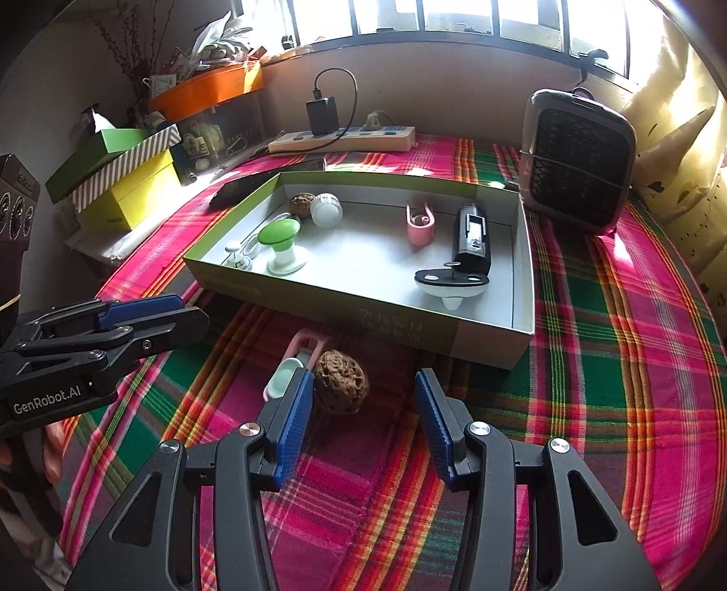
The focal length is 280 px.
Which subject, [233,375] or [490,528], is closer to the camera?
[490,528]

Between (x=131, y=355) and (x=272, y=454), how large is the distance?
0.077m

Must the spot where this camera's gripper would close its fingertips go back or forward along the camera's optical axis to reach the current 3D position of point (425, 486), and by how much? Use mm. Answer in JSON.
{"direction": "back", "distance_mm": 24}

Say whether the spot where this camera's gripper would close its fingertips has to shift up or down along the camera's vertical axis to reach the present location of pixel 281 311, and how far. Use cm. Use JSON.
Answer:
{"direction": "up", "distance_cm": 3.2}

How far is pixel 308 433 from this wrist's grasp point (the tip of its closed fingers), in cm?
4.0

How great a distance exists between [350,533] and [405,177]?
10.00 inches

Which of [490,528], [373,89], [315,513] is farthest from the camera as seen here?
[373,89]

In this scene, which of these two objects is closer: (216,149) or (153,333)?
(153,333)

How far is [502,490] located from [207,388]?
0.539 feet

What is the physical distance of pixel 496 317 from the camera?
0.522 ft

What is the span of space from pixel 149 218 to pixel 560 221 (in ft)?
1.968

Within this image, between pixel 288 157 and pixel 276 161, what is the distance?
22 mm

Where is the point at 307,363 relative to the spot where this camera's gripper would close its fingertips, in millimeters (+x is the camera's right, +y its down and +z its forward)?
(-28, -8, 5)

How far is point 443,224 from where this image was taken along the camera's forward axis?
0.744 ft

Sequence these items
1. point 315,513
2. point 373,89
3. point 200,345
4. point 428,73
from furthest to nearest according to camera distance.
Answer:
point 373,89, point 428,73, point 200,345, point 315,513

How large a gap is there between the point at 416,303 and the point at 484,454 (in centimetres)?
11.9

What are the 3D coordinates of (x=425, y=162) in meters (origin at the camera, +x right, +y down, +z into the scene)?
(0.087, -0.193, 0.341)

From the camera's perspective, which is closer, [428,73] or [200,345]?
[200,345]

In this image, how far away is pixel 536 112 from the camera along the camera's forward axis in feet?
0.551

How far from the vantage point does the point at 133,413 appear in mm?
138

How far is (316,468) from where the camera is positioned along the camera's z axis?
117mm

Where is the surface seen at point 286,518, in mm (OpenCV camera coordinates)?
(-35, 100, 100)

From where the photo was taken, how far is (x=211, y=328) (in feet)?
0.600

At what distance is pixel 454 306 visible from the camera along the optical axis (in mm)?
164

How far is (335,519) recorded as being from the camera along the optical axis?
0.099 metres

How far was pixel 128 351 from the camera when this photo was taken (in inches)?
3.34

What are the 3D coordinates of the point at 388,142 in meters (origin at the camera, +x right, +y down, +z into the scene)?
(0.040, -0.244, 0.372)
